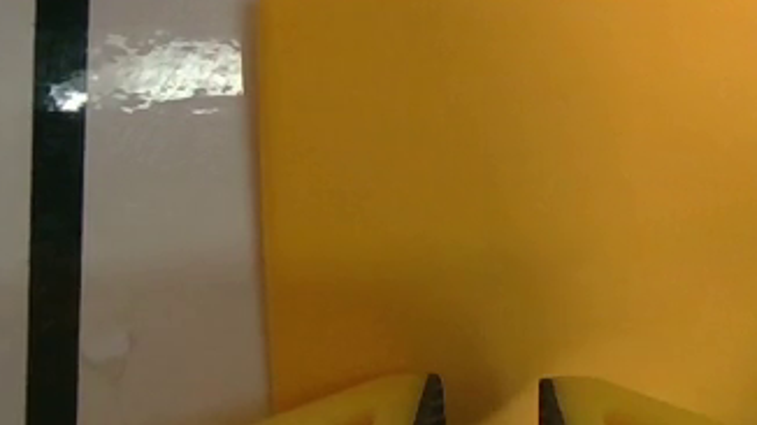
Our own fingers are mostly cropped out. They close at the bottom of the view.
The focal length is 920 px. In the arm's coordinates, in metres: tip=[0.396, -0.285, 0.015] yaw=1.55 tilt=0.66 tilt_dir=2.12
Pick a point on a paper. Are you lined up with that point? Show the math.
Paper: pixel (618, 175)
Spot straight below the gripper: (469, 399)
Gap right in the picture: about 0.020 m
Gap up in the picture: about 0.021 m
Picture right, in the arm's axes = (cos(yaw), sin(yaw)) = (cos(1.55), sin(1.55)) = (0.021, 1.000)
Picture up, in the arm's axes = (-sin(yaw), cos(yaw)) = (-1.000, 0.021)
Move = gap right * picture right + gap up * picture up = 0.020 * (0.021, 1.000) + 0.021 * (-1.000, 0.021) = (-0.021, 0.020) m
Target = tip + move = (0.396, -0.285) + (-0.021, 0.020) = (0.375, -0.265) m
Distance to move = sqrt((-0.021)^2 + 0.020^2) = 0.029 m
Lined up (within 0.02 m)? 0.029 >= 0.02, so no
